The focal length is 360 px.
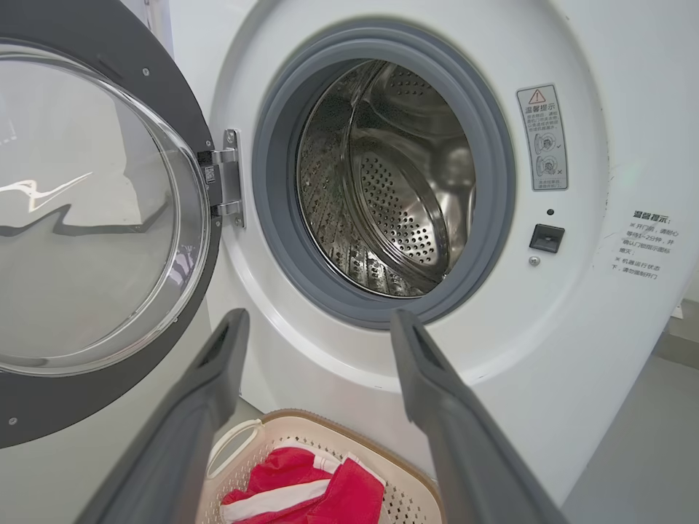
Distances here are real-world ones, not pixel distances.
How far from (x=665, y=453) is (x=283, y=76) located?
35.43 inches

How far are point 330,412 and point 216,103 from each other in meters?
0.471

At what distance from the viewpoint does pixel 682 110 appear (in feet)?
0.792

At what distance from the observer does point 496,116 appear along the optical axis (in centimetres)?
31.5

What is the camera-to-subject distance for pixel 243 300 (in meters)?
0.570

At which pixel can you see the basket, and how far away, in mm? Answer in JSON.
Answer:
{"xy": [411, 484], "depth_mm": 460}

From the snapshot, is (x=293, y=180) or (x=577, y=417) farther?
(x=293, y=180)

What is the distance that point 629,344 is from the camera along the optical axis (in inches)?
11.87

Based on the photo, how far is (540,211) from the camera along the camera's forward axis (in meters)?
0.323

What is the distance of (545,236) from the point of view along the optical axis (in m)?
0.325

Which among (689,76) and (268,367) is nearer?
(689,76)

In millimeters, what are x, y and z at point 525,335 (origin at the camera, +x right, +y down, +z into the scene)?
(163, 69, 356)

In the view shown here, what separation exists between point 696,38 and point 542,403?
298 mm

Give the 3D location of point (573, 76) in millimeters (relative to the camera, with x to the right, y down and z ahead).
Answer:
(162, -135, 273)

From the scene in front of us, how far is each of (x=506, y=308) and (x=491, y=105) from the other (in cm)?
18.6

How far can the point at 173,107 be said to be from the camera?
0.411m

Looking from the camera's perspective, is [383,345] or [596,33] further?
[383,345]

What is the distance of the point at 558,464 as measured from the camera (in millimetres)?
366
